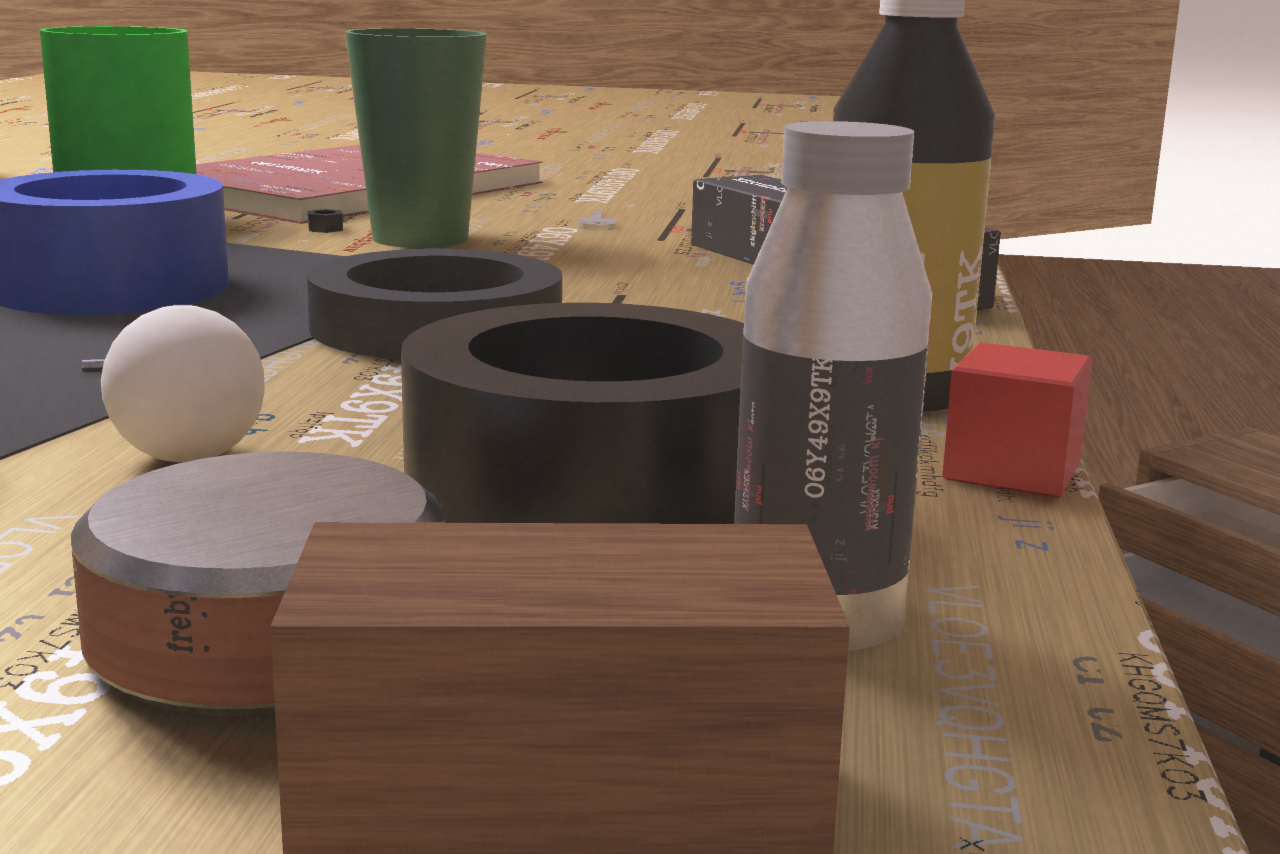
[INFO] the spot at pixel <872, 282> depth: 342 mm
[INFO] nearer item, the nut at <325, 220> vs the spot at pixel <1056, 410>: the spot at pixel <1056, 410>
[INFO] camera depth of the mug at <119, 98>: 840 mm
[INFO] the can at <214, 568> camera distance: 319 mm
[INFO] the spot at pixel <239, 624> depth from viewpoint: 318 mm
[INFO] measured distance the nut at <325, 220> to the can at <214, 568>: 575 mm
